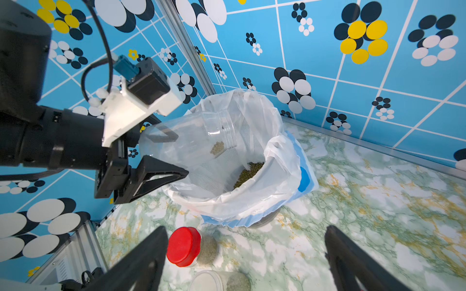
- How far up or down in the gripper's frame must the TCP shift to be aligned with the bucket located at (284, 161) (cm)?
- down by 4.1 cm
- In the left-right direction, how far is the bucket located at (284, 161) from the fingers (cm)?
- right by 6.0 cm
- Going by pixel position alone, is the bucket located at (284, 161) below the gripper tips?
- no
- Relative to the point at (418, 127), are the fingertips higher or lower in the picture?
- lower
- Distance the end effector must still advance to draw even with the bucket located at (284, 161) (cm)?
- approx. 13.8 cm
